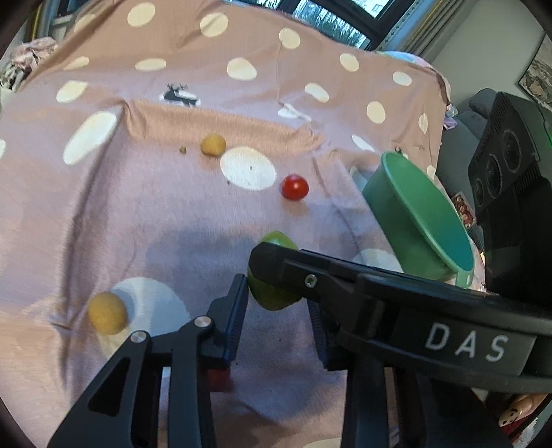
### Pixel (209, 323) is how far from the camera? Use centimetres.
7cm

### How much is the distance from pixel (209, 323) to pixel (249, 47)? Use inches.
21in

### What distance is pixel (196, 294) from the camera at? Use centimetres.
14cm

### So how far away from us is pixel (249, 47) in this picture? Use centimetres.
38cm

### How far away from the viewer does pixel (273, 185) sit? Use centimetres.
24cm

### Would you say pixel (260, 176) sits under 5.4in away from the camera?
No

